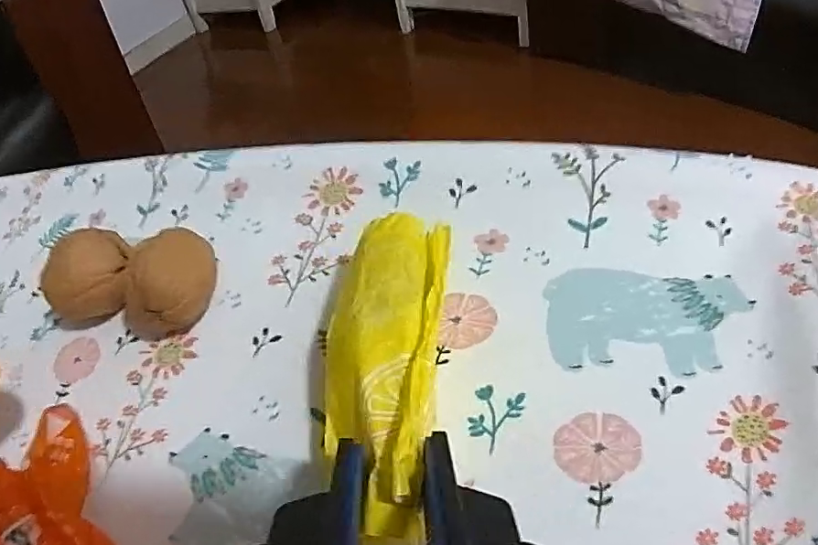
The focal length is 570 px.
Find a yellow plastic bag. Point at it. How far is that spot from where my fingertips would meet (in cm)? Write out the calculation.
Where the fingertips would meet: pixel (394, 464), depth: about 12.9 cm
Yellow plastic bag: pixel (389, 305), depth: about 14.6 cm
Ahead = object depth - fingertip depth = 14.6 - 12.9 = 1.7 cm
Right of the fingertips: about -0.1 cm
Down from the fingertips: about -3.7 cm
Straight-line distance = sqrt(ahead^2 + right^2 + down^2) = sqrt(1.7^2 + (-0.1)^2 + (-3.7)^2) = 4.1 cm
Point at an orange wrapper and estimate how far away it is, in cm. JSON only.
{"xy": [18, 537], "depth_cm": 10.8}
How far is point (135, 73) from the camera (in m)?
1.710
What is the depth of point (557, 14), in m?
1.096
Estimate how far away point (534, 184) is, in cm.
19.1
